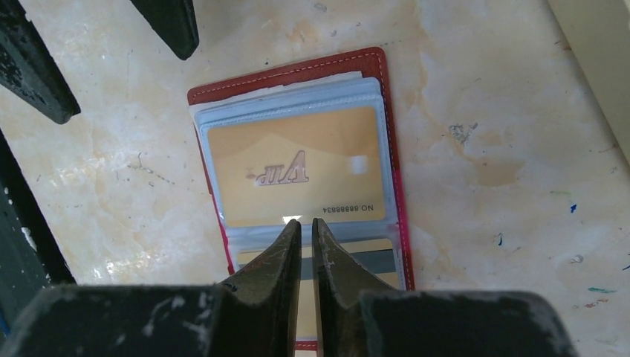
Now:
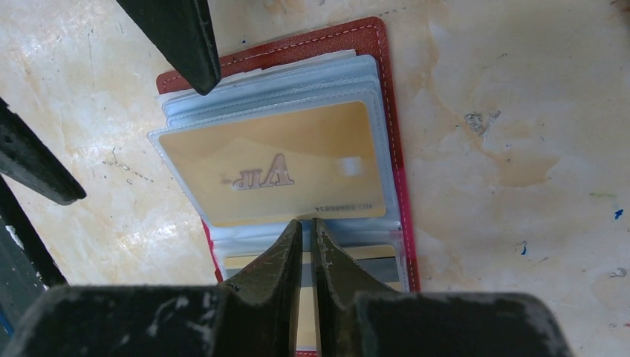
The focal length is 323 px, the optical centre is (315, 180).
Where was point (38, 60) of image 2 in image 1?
[78, 74]
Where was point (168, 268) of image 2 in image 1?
[180, 267]
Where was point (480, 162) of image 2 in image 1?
[462, 165]
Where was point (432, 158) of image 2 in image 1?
[423, 162]
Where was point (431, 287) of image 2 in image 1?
[423, 277]
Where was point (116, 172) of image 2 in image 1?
[139, 175]
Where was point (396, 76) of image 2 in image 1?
[393, 94]
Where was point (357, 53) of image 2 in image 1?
[363, 75]
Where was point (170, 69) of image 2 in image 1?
[200, 84]
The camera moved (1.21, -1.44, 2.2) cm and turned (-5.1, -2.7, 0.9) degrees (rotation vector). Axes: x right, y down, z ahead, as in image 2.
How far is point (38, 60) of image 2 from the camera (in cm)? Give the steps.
In image 1: (78, 74)
Lens distortion: small
Corrected for the turn = (78, 74) rotated by (5.1, 2.7, -0.9) degrees = (92, 49)
Disparity in x = 92 − 38 = 54 px
Pixels from centre = 92 − 315 = -223 px
Depth = (focal length × move right − pixels from centre × move ahead) / disparity = (323 × 1.21 − (-223) × 2.2) / 54 = (390.83 − (-490.6)) / 54 = 881.43 / 54 = 16.3 cm
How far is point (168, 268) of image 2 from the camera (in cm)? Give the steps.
In image 1: (180, 267)
Lens distortion: small
Corrected for the turn = (180, 267) rotated by (5.1, 2.7, -0.9) degrees = (201, 237)
Disparity in x = 201 − 168 = 33 px
Pixels from centre = 201 − 315 = -114 px
Depth = (focal length × move right − pixels from centre × move ahead) / disparity = (323 × 1.21 − (-114) × 2.2) / 33 = (390.83 − (-250.8)) / 33 = 641.63 / 33 = 19.4 cm
